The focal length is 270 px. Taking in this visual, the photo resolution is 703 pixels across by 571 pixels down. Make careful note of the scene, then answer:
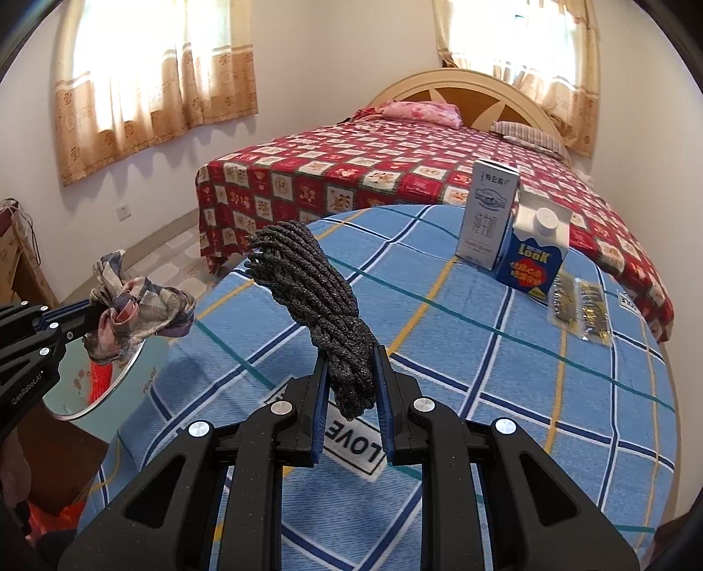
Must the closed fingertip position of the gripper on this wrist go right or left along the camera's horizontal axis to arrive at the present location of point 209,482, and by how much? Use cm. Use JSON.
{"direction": "left", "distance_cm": 3.7}

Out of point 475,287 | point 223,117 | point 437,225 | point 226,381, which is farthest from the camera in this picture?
point 223,117

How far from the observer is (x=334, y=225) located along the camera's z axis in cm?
37.2

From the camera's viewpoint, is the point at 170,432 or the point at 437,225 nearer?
the point at 170,432

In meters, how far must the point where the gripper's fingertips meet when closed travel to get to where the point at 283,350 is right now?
0.105

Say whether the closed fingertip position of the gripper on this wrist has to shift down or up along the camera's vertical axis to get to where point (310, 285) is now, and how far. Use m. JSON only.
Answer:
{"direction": "up", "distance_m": 0.038}

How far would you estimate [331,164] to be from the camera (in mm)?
687

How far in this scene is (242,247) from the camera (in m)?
1.061

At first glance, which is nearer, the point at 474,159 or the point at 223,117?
the point at 474,159

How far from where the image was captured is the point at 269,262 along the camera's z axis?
14.6cm

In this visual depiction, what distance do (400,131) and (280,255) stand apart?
153.5cm

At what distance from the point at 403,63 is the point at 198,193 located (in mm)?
2187

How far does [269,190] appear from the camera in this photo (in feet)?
2.544

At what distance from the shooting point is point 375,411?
0.589 feet

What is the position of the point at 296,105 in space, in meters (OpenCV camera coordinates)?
(-0.489, -1.762, 2.147)

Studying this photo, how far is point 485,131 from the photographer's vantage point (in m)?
1.825

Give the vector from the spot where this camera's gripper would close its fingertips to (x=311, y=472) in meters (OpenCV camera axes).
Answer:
(-0.024, 0.080, 0.014)

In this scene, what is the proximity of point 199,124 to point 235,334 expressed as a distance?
175.8 centimetres

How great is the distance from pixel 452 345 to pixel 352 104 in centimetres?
281.3

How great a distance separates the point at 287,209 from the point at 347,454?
742 millimetres

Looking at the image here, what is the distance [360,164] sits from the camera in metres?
0.678

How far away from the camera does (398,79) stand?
1934 mm

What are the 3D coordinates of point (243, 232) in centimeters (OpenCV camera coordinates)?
(-40.5, -21.8, 98.6)

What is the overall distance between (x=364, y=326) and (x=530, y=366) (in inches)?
7.19

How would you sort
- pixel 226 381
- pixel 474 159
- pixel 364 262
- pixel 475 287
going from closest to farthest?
pixel 226 381 < pixel 475 287 < pixel 364 262 < pixel 474 159

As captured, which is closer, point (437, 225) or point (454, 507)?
point (454, 507)

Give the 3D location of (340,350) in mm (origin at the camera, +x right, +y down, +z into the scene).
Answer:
(-3, 26, 111)
